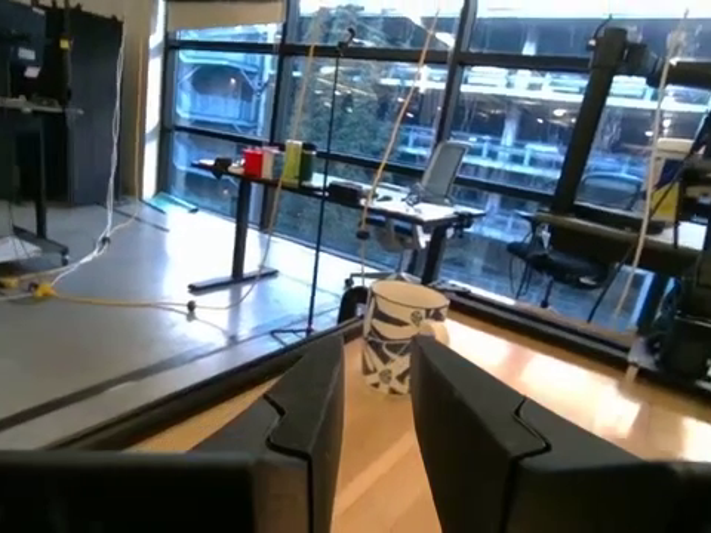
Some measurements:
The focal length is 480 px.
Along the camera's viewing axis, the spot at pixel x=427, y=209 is 230 centimeters out.
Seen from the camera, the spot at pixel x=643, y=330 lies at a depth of 78 centimeters.
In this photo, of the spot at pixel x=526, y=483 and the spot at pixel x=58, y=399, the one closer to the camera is the spot at pixel x=526, y=483.
